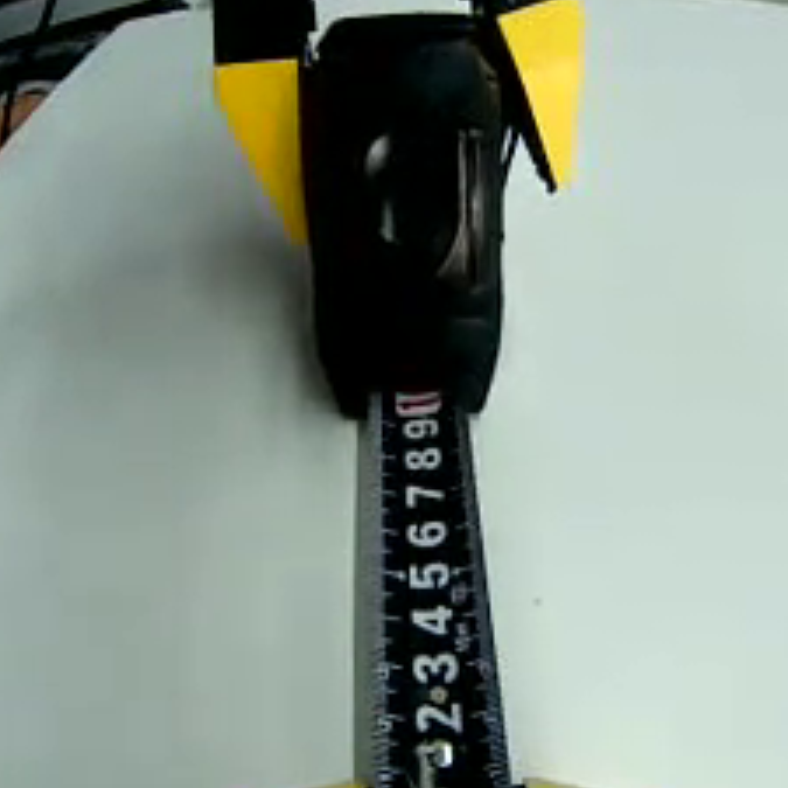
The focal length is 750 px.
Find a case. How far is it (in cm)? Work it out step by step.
Location: (415, 250)
Edge pixels: (308, 217), (501, 211)
Size in the image = sqrt((501 - 308)^2 + (217 - 211)^2) = 193 px
Physical size: about 4.4 cm
Depth = focal length * physical size / size in the image = 750 * 4.4 / 193 = 17.1 cm
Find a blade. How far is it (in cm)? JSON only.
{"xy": [436, 618], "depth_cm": 13.5}
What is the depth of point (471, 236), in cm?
15.7
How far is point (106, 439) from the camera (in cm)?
18.5
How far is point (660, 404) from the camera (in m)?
0.186
